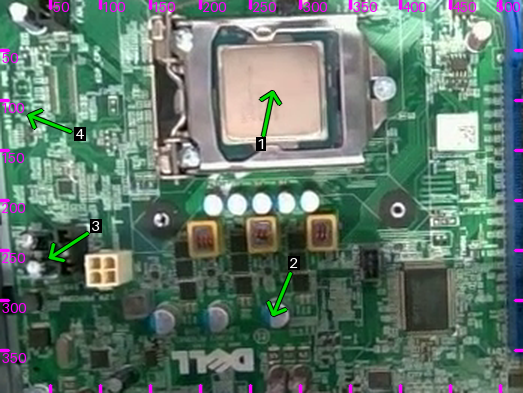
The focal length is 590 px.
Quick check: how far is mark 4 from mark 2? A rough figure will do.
Around 100mm.
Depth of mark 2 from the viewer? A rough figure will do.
Around 182mm.
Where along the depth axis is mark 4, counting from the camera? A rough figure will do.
Around 201mm.
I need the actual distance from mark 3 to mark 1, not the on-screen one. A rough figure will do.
Around 86mm.
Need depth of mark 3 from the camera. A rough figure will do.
Around 194mm.
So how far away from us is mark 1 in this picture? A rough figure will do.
Around 184mm.
